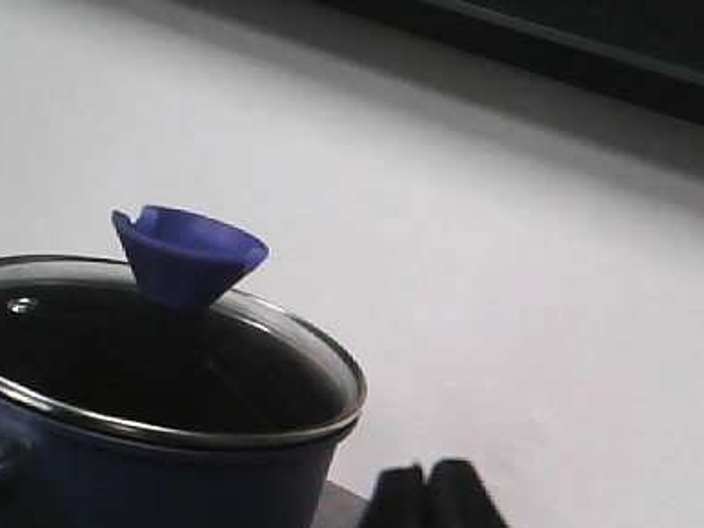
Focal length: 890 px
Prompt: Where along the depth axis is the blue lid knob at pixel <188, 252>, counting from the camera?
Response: 34.5 cm

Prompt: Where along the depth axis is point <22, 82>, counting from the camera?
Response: 70.1 cm

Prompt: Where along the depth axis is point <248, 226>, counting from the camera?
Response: 63.4 cm

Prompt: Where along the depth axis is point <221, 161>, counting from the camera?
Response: 63.8 cm

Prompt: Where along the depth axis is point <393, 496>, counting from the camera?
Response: 10.8 cm

